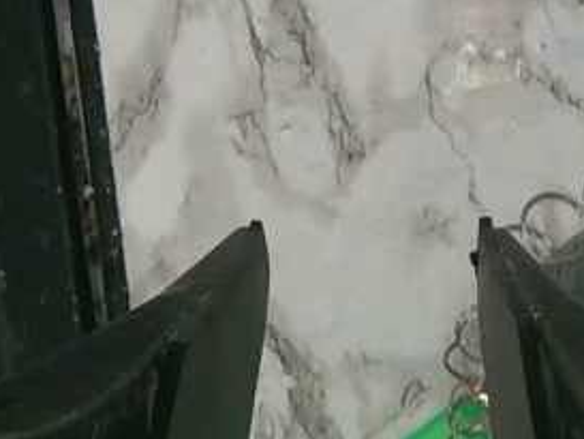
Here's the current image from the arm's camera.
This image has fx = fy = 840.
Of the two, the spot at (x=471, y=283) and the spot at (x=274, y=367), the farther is the spot at (x=274, y=367).
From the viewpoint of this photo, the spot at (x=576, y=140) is 266 millimetres away.
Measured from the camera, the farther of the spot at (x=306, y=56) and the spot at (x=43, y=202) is the spot at (x=43, y=202).
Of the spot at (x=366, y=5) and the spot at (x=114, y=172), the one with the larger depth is the spot at (x=114, y=172).
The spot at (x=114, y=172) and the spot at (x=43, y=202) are 43 millimetres apart.
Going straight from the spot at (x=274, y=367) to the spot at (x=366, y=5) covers 142 millimetres.
